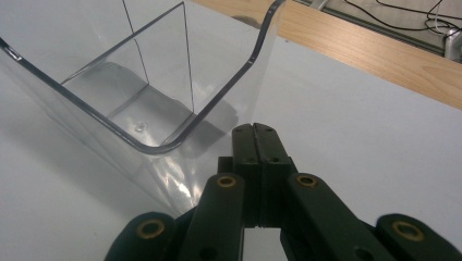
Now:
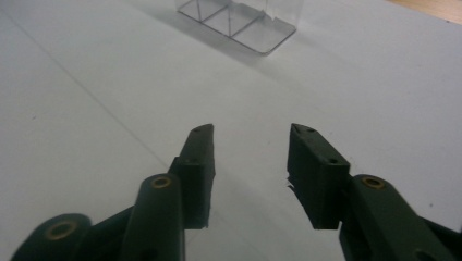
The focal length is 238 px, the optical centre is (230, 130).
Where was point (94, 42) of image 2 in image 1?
out of view
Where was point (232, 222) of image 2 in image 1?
out of view
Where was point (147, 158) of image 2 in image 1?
out of view
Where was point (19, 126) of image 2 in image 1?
out of view
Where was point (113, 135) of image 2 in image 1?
out of view
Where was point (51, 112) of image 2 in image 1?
out of view
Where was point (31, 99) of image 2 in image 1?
out of view
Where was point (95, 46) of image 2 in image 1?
out of view
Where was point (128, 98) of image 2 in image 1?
out of view
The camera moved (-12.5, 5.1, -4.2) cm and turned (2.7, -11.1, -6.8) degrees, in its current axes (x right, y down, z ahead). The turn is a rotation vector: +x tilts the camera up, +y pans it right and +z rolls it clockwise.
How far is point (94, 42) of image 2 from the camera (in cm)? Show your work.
In image 1: out of view, so can't triangulate
Depth ~ 24.2 cm
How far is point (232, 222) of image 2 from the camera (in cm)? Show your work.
In image 1: out of view, so can't triangulate
Depth ~ 14.3 cm
